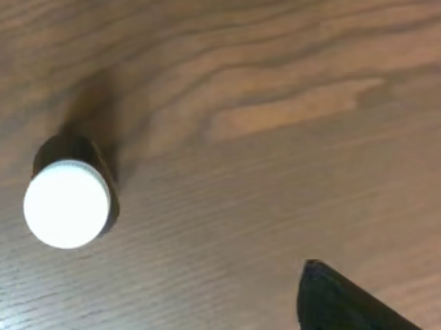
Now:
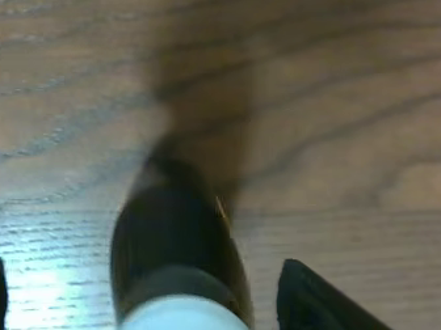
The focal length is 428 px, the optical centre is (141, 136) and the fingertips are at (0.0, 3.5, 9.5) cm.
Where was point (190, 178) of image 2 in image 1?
[84, 146]
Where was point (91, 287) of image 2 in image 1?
[32, 237]
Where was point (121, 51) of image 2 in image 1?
[28, 75]
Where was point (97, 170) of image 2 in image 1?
[24, 155]
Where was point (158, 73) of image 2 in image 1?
[53, 85]
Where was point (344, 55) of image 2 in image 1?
[163, 54]
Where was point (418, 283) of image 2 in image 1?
[239, 186]
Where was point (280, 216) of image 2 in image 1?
[148, 161]
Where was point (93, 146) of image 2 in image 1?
[19, 139]
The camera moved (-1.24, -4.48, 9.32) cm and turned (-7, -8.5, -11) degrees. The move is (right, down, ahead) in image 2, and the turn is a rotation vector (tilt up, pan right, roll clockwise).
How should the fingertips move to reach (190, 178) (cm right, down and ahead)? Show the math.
Same point in image 1: (84, 146)
Lens distortion: small
With the camera's turn undone = (84, 146) rotated by (7, 8.5, 11) degrees = (152, 89)
Disparity in y = 89 - 178 = -89 px
Pixels from centre = 89 - 136 = -47 px
Depth = (focal length × move down - pixels from centre × move ahead) / disparity = (428 × (-4.48) - (-47) × 9.32) / (-89) = (-1917.44 - (-438.04)) / (-89) = -1479.4 / (-89) = 16.6 cm
Right of the camera = (x - centre x) × depth / focal length = (190 - 141) × 16.6 / 428 = 1.9 cm
Down from the camera = (y - centre y) × depth / focal length = (178 - 136) × 16.6 / 428 = 1.6 cm
From the fingertips = (right, down, depth) - fingertips = (1.9, 1.6, 16.6) - (0.0, 3.5, 9.5) = (1.9, -1.9, 7.1) cm
Between the fingers? no
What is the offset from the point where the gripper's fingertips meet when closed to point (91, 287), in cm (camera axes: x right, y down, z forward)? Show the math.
Same point in image 1: (32, 237)
Lens distortion: small
With the camera's turn undone = (32, 237) rotated by (7, 8.5, 11) degrees = (87, 166)
Disparity in y = 166 - 287 = -121 px
Pixels from centre = 166 - 136 = 30 px
Depth = (focal length × move down - pixels from centre × move ahead) / disparity = (428 × (-4.48) - 30 × 9.32) / (-121) = (-1917.44 - 279.6) / (-121) = -2197.04 / (-121) = 18.2 cm
Right of the camera = (x - centre x) × depth / focal length = (91 - 141) × 18.2 / 428 = -2.1 cm
Down from the camera = (y - centre y) × depth / focal length = (287 - 136) × 18.2 / 428 = 6.4 cm
From the fingertips = (right, down, depth) - fingertips = (-2.1, 6.4, 18.2) - (0.0, 3.5, 9.5) = (-2.1, 2.9, 8.7) cm
Between the fingers? no
